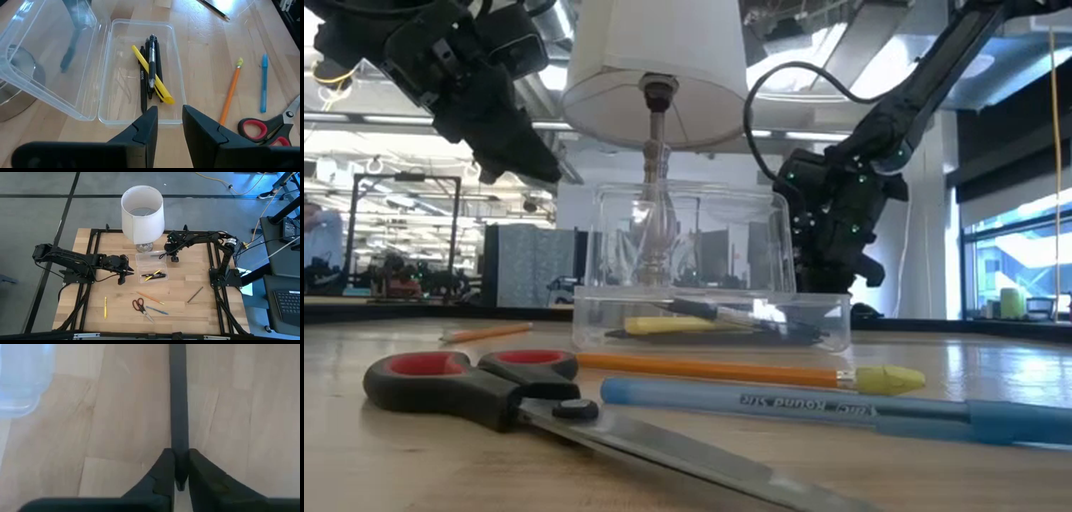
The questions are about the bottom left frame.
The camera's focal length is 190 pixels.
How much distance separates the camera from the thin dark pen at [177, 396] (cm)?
approximately 9.8 cm

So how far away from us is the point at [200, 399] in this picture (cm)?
approximately 9.7 cm

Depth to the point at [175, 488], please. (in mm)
approximately 95 mm

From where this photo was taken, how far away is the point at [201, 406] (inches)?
approximately 3.8 in

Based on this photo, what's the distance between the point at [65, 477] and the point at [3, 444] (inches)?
approximately 1.4 in

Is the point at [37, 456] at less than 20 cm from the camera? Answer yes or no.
yes

